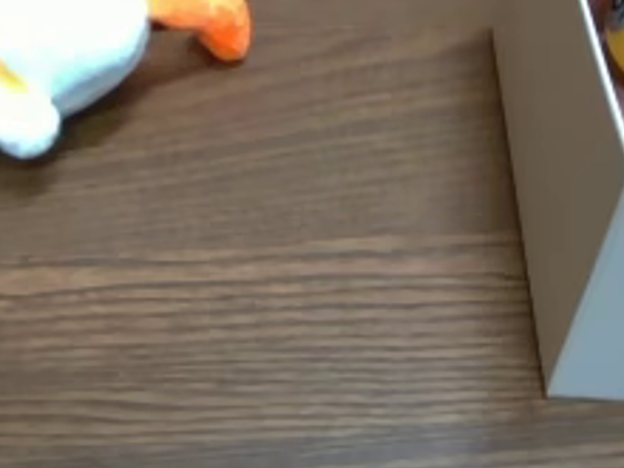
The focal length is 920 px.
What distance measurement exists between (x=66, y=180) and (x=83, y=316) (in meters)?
0.063

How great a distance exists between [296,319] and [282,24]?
0.162m

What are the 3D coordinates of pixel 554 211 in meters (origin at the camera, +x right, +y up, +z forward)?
(0.071, 0.007, 0.273)

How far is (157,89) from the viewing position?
364mm

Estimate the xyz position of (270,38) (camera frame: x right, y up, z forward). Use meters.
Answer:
(-0.018, 0.084, 0.391)

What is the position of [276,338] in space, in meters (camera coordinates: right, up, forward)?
(-0.011, -0.031, 0.283)

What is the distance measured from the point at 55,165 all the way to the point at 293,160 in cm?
8.6

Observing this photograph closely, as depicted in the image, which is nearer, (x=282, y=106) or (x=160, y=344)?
(x=160, y=344)

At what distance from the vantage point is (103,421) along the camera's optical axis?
261 millimetres

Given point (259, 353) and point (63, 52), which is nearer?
point (259, 353)

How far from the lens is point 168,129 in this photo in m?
0.347

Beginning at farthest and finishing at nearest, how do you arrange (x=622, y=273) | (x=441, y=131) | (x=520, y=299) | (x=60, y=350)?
1. (x=441, y=131)
2. (x=520, y=299)
3. (x=60, y=350)
4. (x=622, y=273)

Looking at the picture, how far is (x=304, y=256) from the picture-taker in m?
0.306

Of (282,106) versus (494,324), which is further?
(282,106)

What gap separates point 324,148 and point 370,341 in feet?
0.290

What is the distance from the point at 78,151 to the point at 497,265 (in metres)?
0.156

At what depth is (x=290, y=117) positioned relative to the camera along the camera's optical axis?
0.356 metres

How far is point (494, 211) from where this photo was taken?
324mm

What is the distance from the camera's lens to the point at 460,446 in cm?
26.0

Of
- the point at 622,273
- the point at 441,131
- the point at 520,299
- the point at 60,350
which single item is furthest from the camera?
the point at 441,131

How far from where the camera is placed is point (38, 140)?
11.97 inches

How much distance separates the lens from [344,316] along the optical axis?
29.0 centimetres

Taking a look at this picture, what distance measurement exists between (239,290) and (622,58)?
17.8 centimetres
